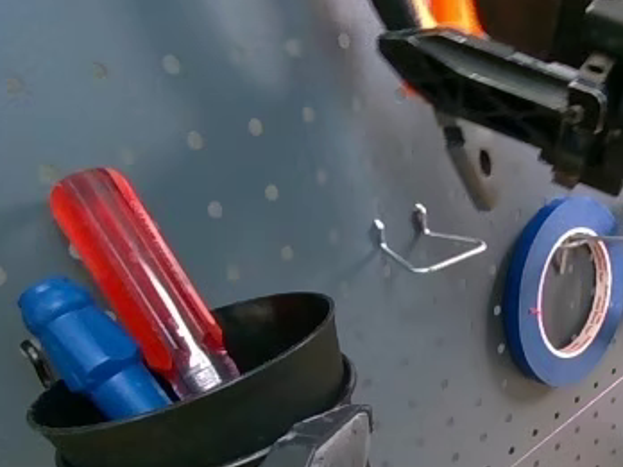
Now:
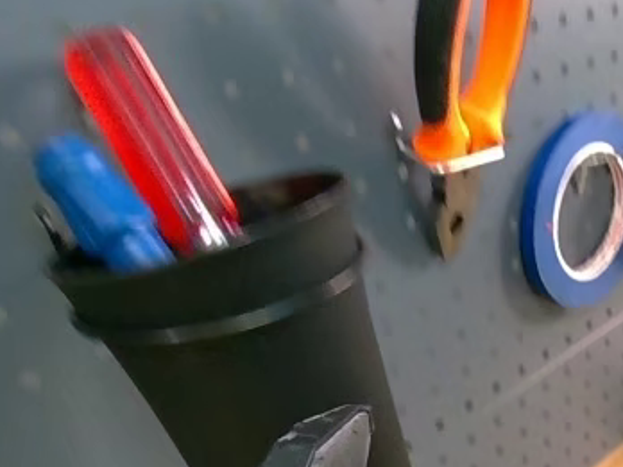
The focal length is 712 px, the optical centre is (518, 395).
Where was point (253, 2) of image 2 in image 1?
[235, 126]
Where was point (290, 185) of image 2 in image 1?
[276, 301]
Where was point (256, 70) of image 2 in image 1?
[240, 189]
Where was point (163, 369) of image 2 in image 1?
out of view
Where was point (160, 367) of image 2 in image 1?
out of view
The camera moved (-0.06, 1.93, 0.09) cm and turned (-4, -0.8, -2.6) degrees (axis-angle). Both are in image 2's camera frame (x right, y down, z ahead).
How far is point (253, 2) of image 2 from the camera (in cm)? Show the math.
In image 1: (235, 126)
Lens distortion: small
With the camera's turn undone = (235, 126) rotated by (4, 0.8, 2.6) degrees = (252, 56)
Shift in y = 56 - 2 = 54 px
Pixels from centre = 56 - 395 = -339 px
Depth = (focal length * move down - pixels from centre * move ahead) / shift = (712 * 1.93 - (-339) * 0.09) / 54 = (1374.16 - (-30.51)) / 54 = 1404.67 / 54 = 26.0 cm
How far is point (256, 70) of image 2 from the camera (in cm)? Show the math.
In image 1: (240, 189)
Lens distortion: small
With the camera's turn undone = (240, 189) rotated by (4, 0.8, 2.6) degrees = (256, 123)
Shift in y = 123 - 70 = 53 px
Pixels from centre = 123 - 395 = -272 px
Depth = (focal length * move down - pixels from centre * move ahead) / shift = (712 * 1.93 - (-272) * 0.09) / 53 = (1374.16 - (-24.48)) / 53 = 1398.64 / 53 = 26.4 cm
